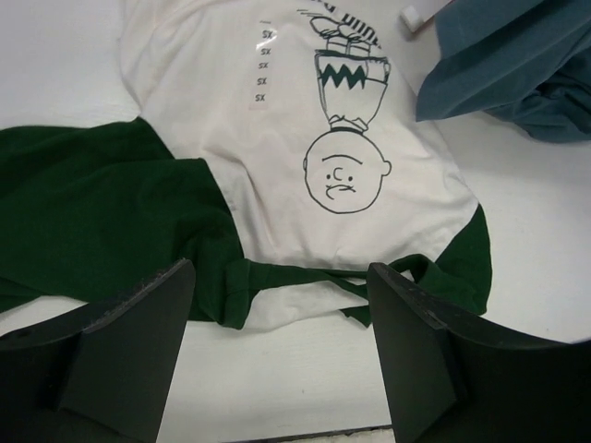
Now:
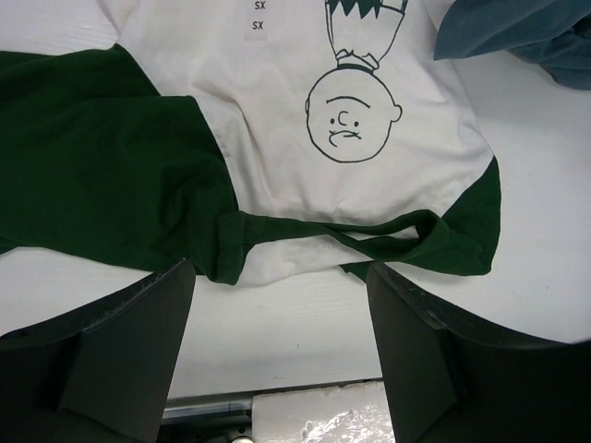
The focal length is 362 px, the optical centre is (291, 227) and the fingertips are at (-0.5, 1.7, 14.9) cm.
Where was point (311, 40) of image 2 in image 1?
[307, 108]
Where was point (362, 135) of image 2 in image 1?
[356, 188]
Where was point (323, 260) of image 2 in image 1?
[325, 305]
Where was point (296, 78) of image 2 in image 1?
[295, 141]
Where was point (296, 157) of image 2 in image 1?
[297, 209]
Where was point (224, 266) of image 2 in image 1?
[231, 310]
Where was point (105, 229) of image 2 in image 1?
[122, 278]
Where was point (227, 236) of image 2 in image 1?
[233, 281]
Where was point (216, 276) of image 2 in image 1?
[224, 320]
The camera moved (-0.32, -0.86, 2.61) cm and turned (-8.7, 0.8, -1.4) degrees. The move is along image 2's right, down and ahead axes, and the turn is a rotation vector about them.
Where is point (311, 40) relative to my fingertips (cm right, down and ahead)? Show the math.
Match in image 1: (307, 108)
Lens distortion: small
Without the rotation = (307, 108) rotated by (8.7, -0.8, 1.4) degrees = (307, 44)
Parallax in x = 307 - 311 = -4 px, too small to triangulate
Depth by eye ≈ 31.5 cm
Right of the camera = (x - centre x) × depth / focal length = (311 - 291) × 31.5 / 362 = 1.7 cm
Down from the camera = (y - centre y) × depth / focal length = (40 - 227) × 31.5 / 362 = -16.3 cm
From the fingertips = (right, down, depth) - fingertips = (1.7, -16.3, 31.5) - (-0.5, 1.7, 14.9) = (2.2, -18.0, 16.6) cm
If I closed now, would that point be between the fingertips? no
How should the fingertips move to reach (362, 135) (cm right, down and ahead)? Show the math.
Match in image 1: (356, 188)
Lens distortion: small
Without the rotation = (356, 188) rotated by (8.7, -0.8, 1.4) degrees = (354, 133)
Parallax in x = 354 - 362 = -8 px, too small to triangulate
Depth by eye ≈ 35.6 cm
Right of the camera = (x - centre x) × depth / focal length = (362 - 291) × 35.6 / 362 = 7.0 cm
Down from the camera = (y - centre y) × depth / focal length = (135 - 227) × 35.6 / 362 = -9.0 cm
From the fingertips = (right, down, depth) - fingertips = (7.0, -9.0, 35.6) - (-0.5, 1.7, 14.9) = (7.5, -10.7, 20.7) cm
If I closed now, would that point be between the fingertips? no
